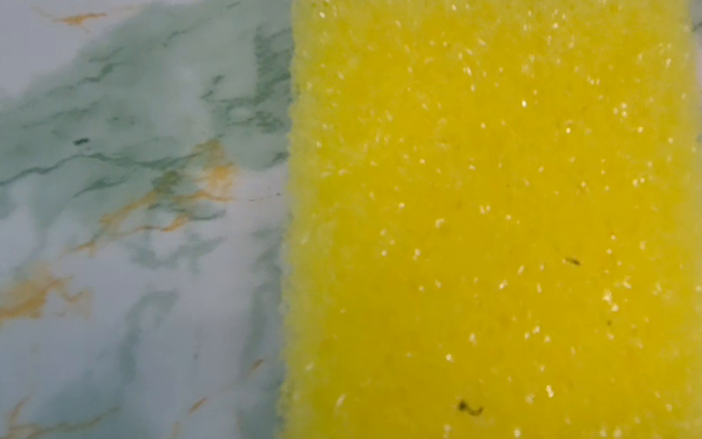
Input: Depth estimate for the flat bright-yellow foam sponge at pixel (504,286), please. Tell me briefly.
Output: Roughly 8.6 centimetres from the viewpoint.
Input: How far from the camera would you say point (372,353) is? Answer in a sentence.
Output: I'd say 8.9 centimetres.
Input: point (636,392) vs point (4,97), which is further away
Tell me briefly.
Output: Point (4,97).
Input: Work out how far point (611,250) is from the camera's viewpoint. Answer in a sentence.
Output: The depth is 8.2 centimetres.
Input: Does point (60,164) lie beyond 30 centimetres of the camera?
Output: no
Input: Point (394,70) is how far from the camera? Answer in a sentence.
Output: I'd say 9.6 centimetres.
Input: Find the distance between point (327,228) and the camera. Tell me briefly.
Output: 9.4 centimetres, roughly.
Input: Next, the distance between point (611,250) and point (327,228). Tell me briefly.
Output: roughly 4.5 centimetres
